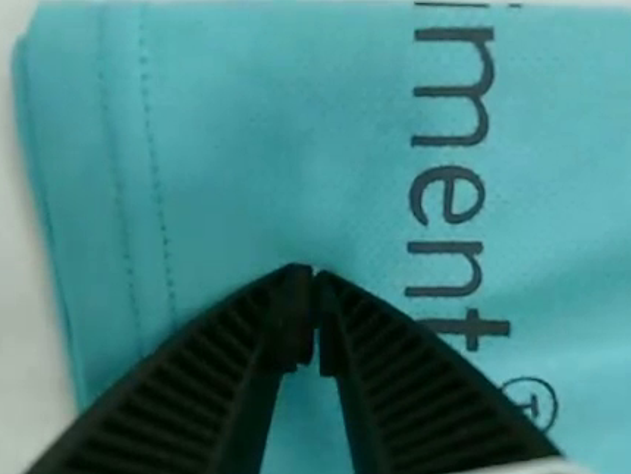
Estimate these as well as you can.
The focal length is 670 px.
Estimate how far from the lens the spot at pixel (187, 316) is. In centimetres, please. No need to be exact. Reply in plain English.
The spot at pixel (187, 316) is at a depth of 13 centimetres.
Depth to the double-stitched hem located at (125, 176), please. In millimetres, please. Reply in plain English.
The double-stitched hem located at (125, 176) is at a depth of 121 millimetres.
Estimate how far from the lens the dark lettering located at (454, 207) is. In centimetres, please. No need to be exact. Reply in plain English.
The depth of the dark lettering located at (454, 207) is 12 centimetres.
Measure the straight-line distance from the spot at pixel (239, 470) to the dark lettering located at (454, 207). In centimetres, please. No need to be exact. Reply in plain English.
From the spot at pixel (239, 470) to the dark lettering located at (454, 207) it is 6 centimetres.
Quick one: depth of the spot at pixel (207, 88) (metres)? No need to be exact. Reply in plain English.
The z-distance from the camera to the spot at pixel (207, 88) is 0.12 metres.
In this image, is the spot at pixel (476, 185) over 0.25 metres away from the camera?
no
